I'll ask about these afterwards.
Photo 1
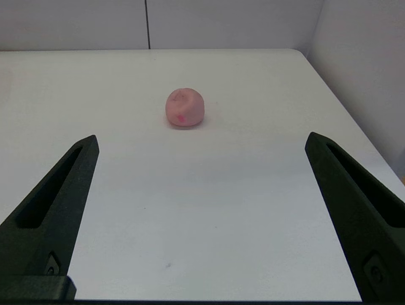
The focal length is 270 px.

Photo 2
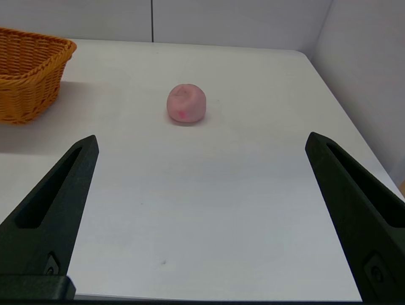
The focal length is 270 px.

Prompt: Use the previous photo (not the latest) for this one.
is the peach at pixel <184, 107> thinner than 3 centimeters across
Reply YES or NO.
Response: NO

